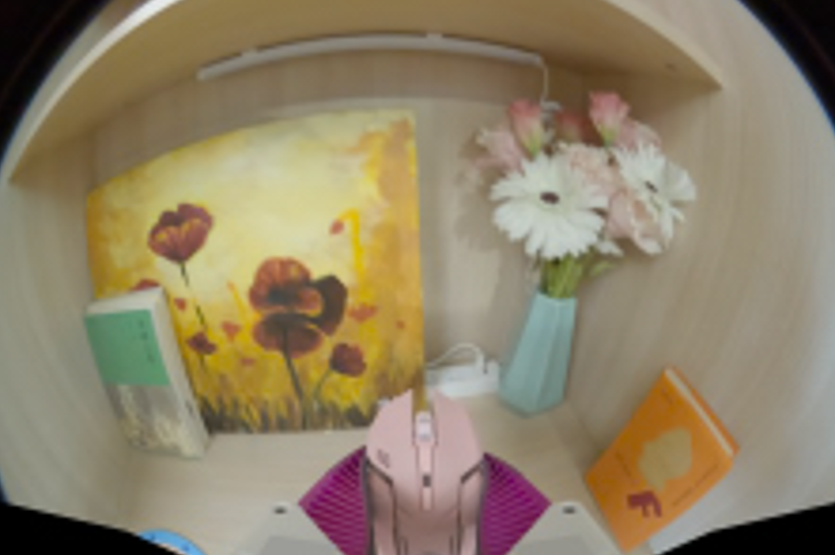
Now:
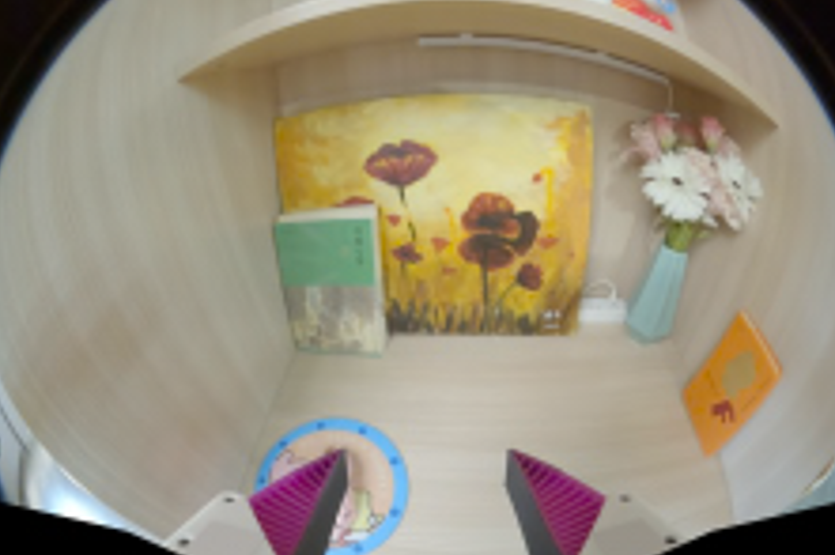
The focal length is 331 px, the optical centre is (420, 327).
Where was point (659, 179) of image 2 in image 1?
[518, 198]
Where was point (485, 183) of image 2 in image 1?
[271, 244]
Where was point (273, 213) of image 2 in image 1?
[84, 302]
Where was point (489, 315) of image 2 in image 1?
[308, 410]
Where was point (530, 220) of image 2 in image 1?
[335, 287]
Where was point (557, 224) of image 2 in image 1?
[372, 288]
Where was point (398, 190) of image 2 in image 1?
[179, 267]
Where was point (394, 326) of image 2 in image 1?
[211, 425]
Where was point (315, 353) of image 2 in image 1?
[146, 453]
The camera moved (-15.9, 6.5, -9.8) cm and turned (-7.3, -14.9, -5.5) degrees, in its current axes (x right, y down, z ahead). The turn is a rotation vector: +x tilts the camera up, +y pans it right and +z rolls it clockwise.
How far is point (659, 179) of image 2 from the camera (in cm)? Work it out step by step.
Match in image 1: (518, 198)
Lens distortion: too large to triangulate
Estimated depth ~ 33.1 cm
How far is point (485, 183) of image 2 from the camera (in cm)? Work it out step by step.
Match in image 1: (271, 244)
Lens distortion: too large to triangulate
Estimated depth ~ 44.1 cm
